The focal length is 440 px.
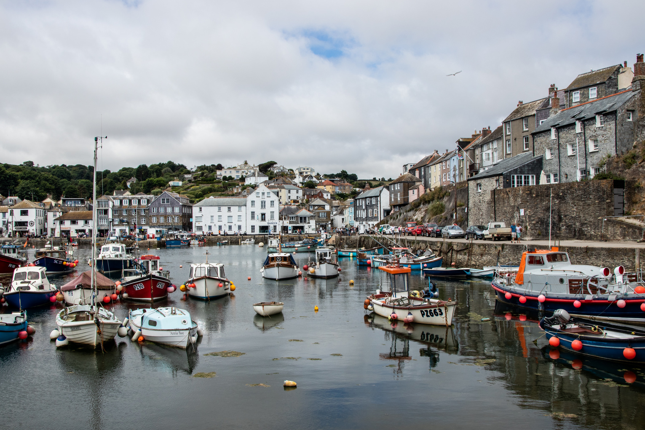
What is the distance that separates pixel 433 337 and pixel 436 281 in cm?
1681

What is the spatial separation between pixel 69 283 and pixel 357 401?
23.3m

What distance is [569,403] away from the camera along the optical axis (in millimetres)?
12451

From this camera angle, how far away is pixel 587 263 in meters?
28.2

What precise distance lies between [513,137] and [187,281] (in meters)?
44.0

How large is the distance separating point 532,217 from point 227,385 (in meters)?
33.4

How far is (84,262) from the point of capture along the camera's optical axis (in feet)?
197

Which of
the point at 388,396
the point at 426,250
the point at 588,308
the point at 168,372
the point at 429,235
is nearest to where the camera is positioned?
the point at 388,396

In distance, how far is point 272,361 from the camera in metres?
16.7

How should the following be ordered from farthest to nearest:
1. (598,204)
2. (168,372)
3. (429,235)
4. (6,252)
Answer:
(6,252), (429,235), (598,204), (168,372)

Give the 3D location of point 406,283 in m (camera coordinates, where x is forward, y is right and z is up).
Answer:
(23.47, 4.44, -3.62)

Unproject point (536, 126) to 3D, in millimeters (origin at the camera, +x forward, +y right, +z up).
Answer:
(52073, 25209, 10396)

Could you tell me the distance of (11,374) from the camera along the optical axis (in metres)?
15.7

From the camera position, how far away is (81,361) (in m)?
17.1

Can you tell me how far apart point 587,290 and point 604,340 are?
6.60 metres

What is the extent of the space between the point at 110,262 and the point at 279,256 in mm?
20218

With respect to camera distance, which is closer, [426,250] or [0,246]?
[426,250]

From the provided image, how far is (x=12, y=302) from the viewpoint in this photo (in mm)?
26809

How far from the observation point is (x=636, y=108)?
36.9m

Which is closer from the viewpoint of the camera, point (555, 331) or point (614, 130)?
point (555, 331)

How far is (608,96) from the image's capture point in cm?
4060

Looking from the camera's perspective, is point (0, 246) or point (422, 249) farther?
point (0, 246)

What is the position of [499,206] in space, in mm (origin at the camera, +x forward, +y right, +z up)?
(43634, 17375, 782)
